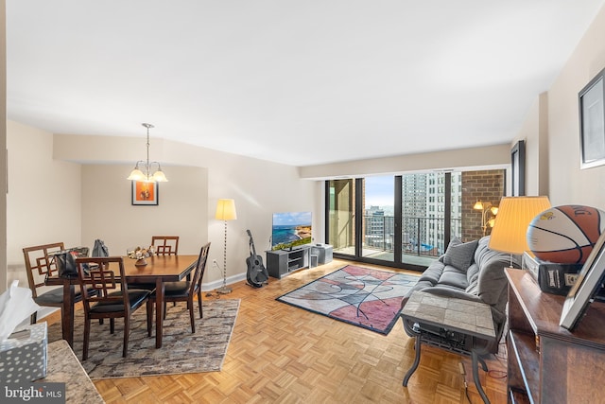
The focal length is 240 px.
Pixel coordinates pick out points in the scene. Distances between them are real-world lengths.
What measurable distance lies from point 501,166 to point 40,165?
6.52 m

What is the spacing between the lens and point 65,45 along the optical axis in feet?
4.54

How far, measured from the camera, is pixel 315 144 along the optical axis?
3689 mm

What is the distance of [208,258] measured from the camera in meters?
3.94

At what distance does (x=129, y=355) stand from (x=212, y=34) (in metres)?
2.75

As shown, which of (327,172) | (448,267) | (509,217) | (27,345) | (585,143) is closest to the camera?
(27,345)

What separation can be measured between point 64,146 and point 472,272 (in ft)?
18.3

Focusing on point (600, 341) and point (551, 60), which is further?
point (551, 60)

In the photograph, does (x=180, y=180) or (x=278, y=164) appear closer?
(x=180, y=180)

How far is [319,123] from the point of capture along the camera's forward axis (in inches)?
108

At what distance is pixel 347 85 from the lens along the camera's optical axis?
1.85 meters

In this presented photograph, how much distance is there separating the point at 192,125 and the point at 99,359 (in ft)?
8.10

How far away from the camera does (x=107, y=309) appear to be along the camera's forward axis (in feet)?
7.16

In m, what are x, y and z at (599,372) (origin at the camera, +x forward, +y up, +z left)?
(0.64, -0.46, -0.80)

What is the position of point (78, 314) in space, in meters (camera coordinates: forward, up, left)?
(2.98, -1.40, 2.78)

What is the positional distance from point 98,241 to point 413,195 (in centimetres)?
544

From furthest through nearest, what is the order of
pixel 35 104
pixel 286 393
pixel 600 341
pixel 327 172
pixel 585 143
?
pixel 327 172, pixel 35 104, pixel 286 393, pixel 585 143, pixel 600 341

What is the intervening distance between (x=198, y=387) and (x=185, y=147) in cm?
305

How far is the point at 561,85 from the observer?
5.33 feet

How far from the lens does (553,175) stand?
1762 mm

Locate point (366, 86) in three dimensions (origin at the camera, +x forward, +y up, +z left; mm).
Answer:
(1856, 892, -494)

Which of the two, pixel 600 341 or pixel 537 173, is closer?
pixel 600 341

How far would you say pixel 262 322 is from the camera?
9.46 feet
